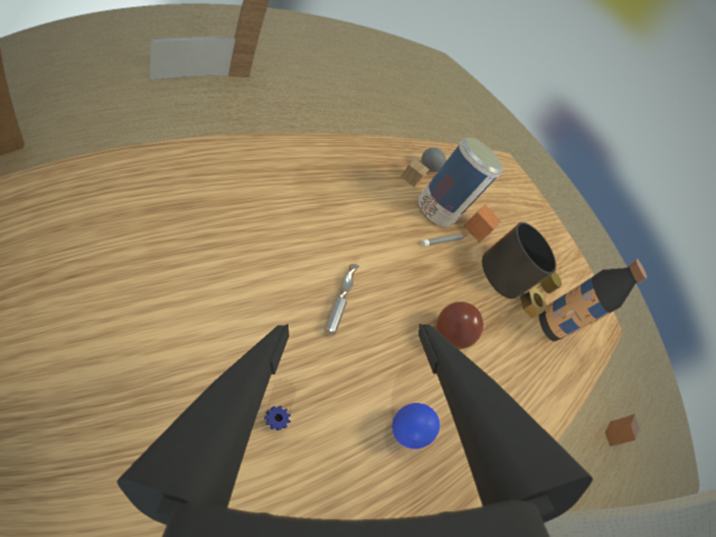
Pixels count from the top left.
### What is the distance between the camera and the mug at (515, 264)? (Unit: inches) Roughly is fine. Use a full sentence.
The distance between the lens and the mug at (515, 264) is 15 in.

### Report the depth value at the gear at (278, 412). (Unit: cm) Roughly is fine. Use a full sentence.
The distance from the camera to the gear at (278, 412) is 22 cm.

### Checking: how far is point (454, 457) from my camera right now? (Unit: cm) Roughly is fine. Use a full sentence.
Point (454, 457) has a depth from the camera of 26 cm.

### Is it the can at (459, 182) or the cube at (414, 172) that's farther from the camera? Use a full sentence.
Comparing the cube at (414, 172) and the can at (459, 182), the more distant object is the cube.

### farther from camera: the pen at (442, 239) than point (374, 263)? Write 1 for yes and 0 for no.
1

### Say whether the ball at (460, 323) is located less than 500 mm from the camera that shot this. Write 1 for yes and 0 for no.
1

